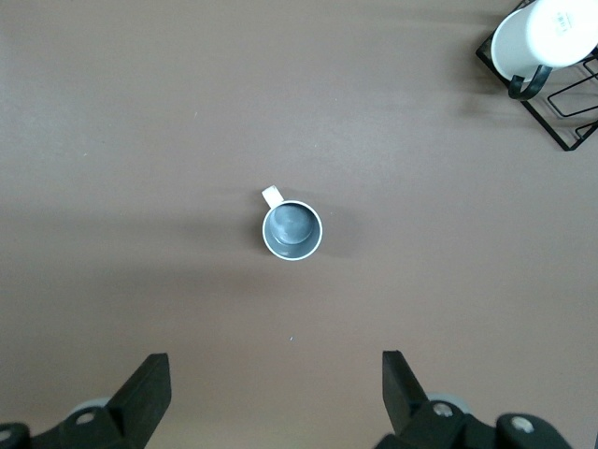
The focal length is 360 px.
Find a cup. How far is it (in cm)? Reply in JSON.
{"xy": [291, 229], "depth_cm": 59.0}
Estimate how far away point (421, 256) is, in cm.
60.6
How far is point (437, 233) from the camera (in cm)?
60.1
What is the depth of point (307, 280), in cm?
60.8
